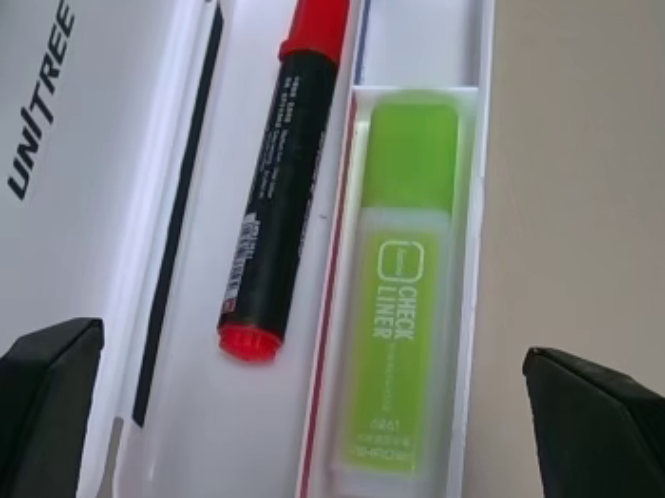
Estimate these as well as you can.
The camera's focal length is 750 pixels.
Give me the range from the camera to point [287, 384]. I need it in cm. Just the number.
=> 20.0
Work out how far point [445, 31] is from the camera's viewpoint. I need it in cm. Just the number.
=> 24.6
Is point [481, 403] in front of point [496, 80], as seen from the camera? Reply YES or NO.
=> YES
